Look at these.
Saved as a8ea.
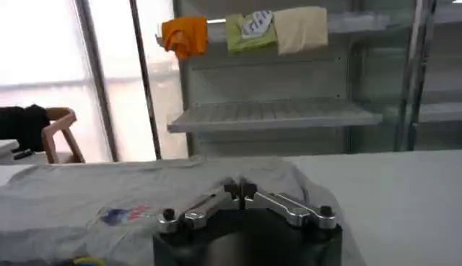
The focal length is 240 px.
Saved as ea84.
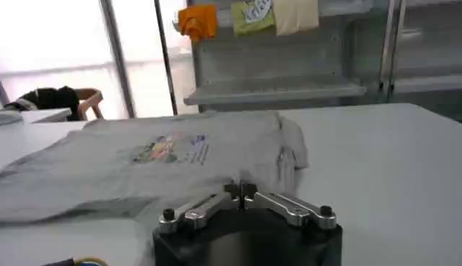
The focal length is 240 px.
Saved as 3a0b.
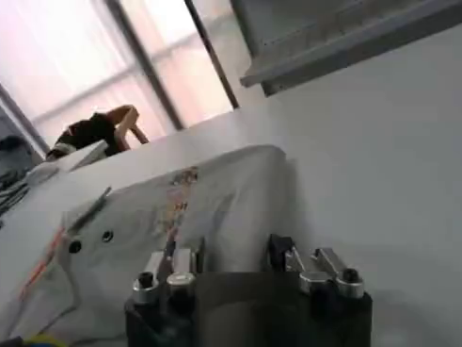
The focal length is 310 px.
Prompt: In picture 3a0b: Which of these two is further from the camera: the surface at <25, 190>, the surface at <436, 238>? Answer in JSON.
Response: {"value": "surface at <25, 190>"}

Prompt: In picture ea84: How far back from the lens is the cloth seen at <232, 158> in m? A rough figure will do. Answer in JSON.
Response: {"value_m": 0.42}

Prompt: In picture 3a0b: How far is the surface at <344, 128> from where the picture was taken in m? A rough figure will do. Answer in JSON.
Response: {"value_m": 0.34}

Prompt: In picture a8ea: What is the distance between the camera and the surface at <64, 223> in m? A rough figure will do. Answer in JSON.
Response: {"value_m": 0.32}

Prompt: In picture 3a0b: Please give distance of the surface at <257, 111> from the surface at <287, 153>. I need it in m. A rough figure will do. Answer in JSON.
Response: {"value_m": 0.19}

